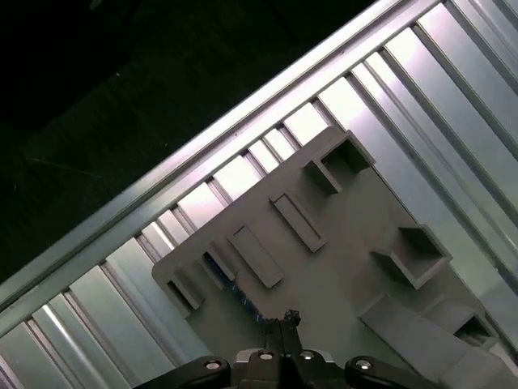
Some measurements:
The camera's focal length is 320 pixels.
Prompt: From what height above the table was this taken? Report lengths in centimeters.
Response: 28.3cm

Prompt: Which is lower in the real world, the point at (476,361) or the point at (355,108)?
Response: the point at (355,108)

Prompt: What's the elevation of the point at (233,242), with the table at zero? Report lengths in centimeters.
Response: 1.5cm

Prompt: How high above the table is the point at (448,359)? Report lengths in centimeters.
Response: 11.8cm

